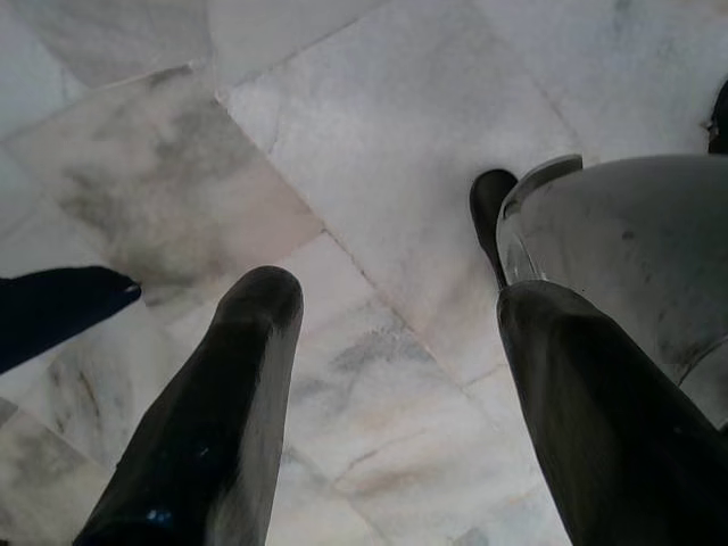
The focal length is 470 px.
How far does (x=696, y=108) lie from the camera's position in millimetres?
534

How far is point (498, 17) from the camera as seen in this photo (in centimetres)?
53.3

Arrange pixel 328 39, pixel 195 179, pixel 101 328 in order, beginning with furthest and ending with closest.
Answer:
1. pixel 101 328
2. pixel 195 179
3. pixel 328 39

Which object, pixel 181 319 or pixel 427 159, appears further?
pixel 181 319

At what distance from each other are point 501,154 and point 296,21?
11.69 inches

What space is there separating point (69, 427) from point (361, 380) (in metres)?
0.521

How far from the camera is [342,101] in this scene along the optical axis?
1.895 feet

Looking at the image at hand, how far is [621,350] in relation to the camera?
2.71 inches

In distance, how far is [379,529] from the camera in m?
0.741

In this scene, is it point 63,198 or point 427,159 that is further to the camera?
point 63,198

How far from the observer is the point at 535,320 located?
0.281 feet

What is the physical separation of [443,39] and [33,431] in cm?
90.8

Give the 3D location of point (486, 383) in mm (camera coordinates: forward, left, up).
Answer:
(649, -159, -152)

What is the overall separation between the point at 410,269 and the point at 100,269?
39.7cm

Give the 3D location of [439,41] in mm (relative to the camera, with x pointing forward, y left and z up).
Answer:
(547, -80, 276)

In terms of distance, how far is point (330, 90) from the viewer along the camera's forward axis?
1.891 ft

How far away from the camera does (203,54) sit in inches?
23.02

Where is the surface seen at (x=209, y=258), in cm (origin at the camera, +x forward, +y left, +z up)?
(65.6, 22.9, 2.3)

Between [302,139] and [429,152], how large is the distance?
164 millimetres

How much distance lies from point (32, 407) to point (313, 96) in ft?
2.325

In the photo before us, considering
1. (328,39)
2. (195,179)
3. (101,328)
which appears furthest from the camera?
(101,328)

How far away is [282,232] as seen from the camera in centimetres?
63.1

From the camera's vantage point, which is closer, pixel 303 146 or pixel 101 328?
pixel 303 146
